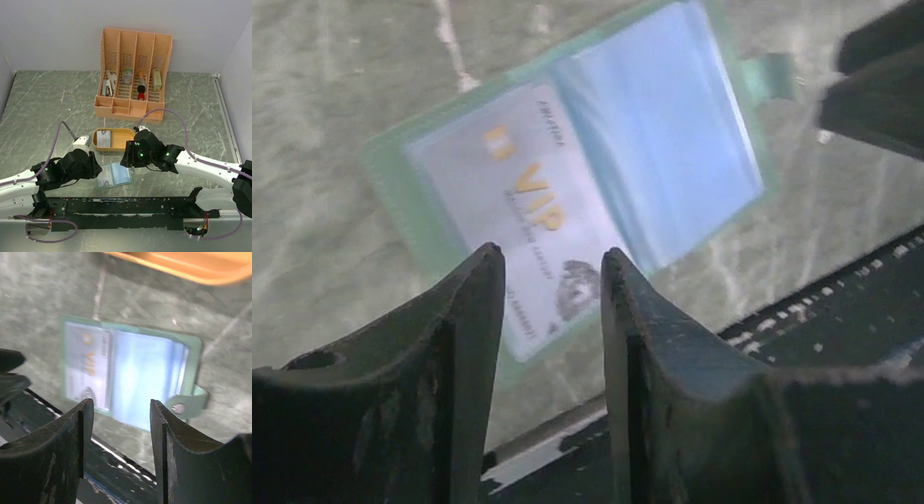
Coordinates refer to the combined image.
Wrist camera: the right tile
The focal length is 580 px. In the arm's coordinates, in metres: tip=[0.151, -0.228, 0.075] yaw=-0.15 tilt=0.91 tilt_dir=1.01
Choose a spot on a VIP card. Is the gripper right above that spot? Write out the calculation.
VIP card: at (514, 203)
Going straight down, the gripper lands at: (479, 224)
Error right in the image ≈ 0.012 m
Error up in the image ≈ 0.007 m
Image right, in the arm's axes = (cos(yaw), sin(yaw)) = (cos(-0.15), sin(-0.15)) = (0.989, -0.149)
Image up, in the arm's axes = (-sin(yaw), cos(yaw)) = (0.149, 0.989)
Move = error right * image right + error up * image up = 0.012 * (0.989, -0.149) + 0.007 * (0.149, 0.989) = (0.013, 0.005) m
Target = tip + move = (0.151, -0.228) + (0.013, 0.005) = (0.164, -0.223) m
Length of the move = sqrt(0.013^2 + 0.005^2) = 0.014 m
Lined up (within 0.02 m)? 0.014 < 0.02, so yes
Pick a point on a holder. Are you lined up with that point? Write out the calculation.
Holder: at (681, 131)
Going straight down, the gripper lands at: (479, 224)
Error right in the image ≈ 0.080 m
Error up in the image ≈ 0.034 m
Image right, in the arm's axes = (cos(yaw), sin(yaw)) = (cos(-0.15), sin(-0.15)) = (0.989, -0.149)
Image up, in the arm's axes = (-sin(yaw), cos(yaw)) = (0.149, 0.989)
Move = error right * image right + error up * image up = 0.080 * (0.989, -0.149) + 0.034 * (0.149, 0.989) = (0.084, 0.022) m
Target = tip + move = (0.151, -0.228) + (0.084, 0.022) = (0.235, -0.206) m
Length of the move = sqrt(0.084^2 + 0.022^2) = 0.087 m
Lined up (within 0.02 m)? 0.087 >= 0.02, so no
